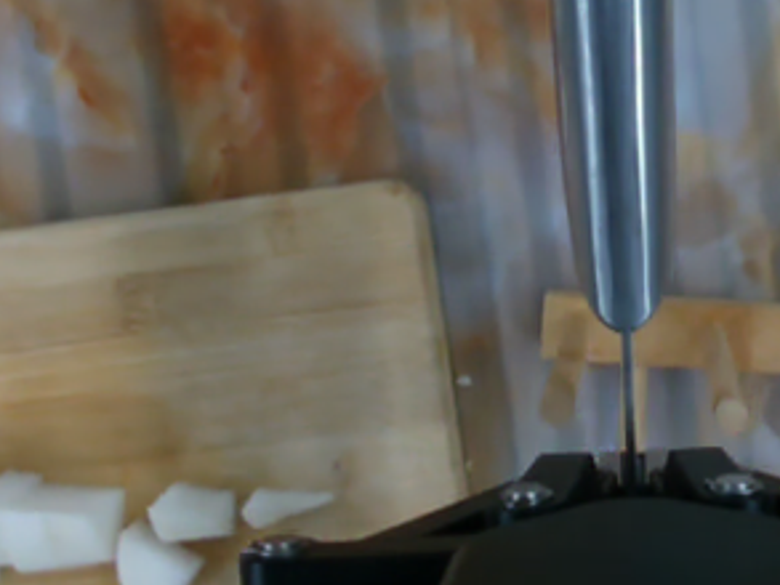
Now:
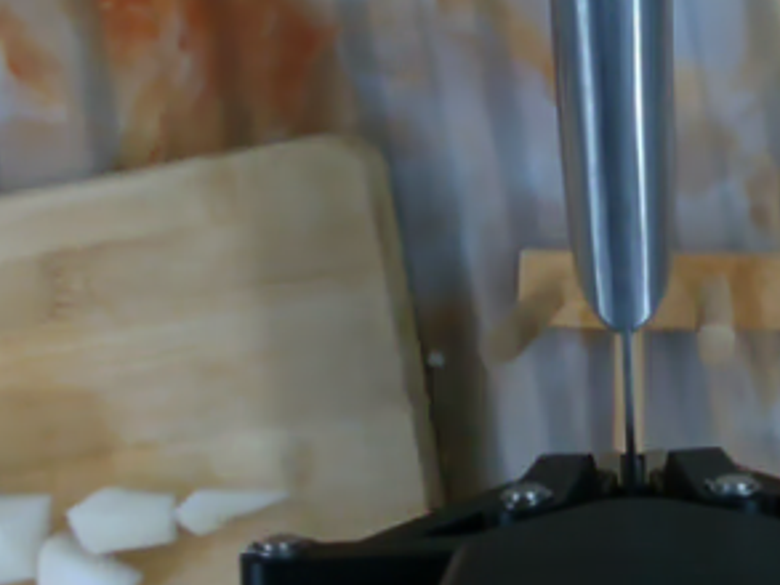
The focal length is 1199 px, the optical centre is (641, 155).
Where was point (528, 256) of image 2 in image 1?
[551, 298]
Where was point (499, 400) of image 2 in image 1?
[516, 414]
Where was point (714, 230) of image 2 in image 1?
[712, 279]
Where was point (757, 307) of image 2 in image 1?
[747, 352]
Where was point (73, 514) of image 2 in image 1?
[152, 506]
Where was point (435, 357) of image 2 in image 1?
[463, 379]
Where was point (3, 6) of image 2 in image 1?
[77, 42]
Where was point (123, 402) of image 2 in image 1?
[187, 407]
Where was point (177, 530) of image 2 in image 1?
[237, 524]
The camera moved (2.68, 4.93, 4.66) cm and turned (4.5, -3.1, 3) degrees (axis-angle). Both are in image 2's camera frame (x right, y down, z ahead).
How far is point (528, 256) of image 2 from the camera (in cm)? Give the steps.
Same point in image 1: (551, 298)
Lens distortion: small
With the camera's turn undone = (551, 298) rotated by (-4.5, 3.1, -3) degrees = (625, 397)
Disparity in y = 397 - 256 = 141 px
Pixels from centre = 397 - 155 = 242 px
Depth = (focal length * move down - pixels from centre * move ahead) / disparity = (1199 * 4.93 - 242 * 4.66) / 141 = (5911.07 - 1127.72) / 141 = 4783.35 / 141 = 33.9 cm
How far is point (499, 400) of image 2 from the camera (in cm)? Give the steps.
Same point in image 1: (516, 414)
Lens distortion: small
With the camera's turn undone = (516, 414) rotated by (-4.5, 3.1, -3) degrees = (596, 518)
Disparity in y = 518 - 400 = 118 px
Pixels from centre = 518 - 155 = 363 px
Depth = (focal length * move down - pixels from centre * move ahead) / disparity = (1199 * 4.93 - 363 * 4.66) / 118 = (5911.07 - 1691.58) / 118 = 4219.49 / 118 = 35.8 cm
